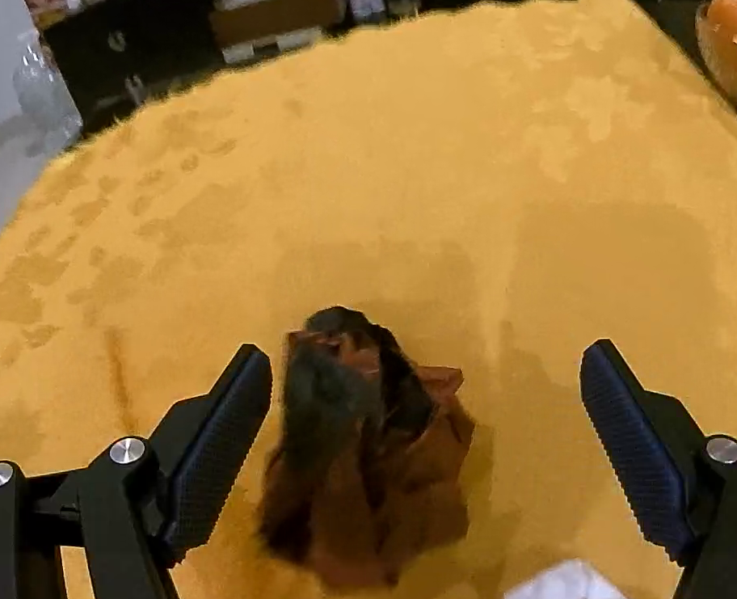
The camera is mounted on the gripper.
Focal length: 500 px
Checking: how far is the spot at pixel (282, 141) from my camera right now?
A. 56.9 centimetres B. 33.9 centimetres C. 20.1 centimetres
Answer: B
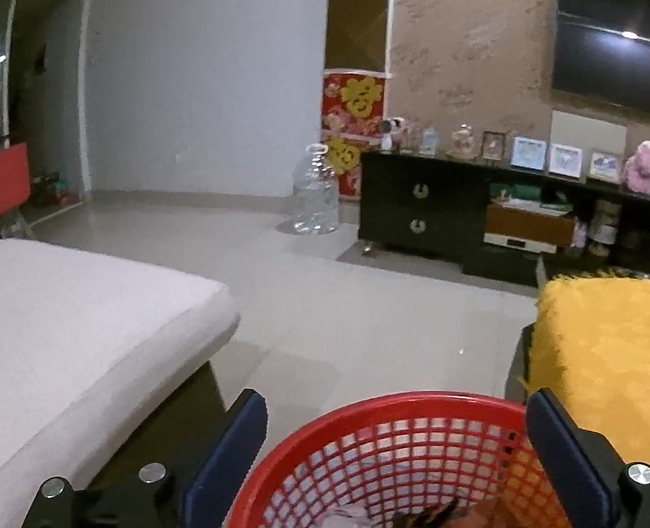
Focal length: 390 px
Checking: how far is the spot at pixel (143, 451) from my camera right now?
A. 25.5 centimetres B. 54.4 centimetres C. 79.5 centimetres D. 37.2 centimetres
Answer: D
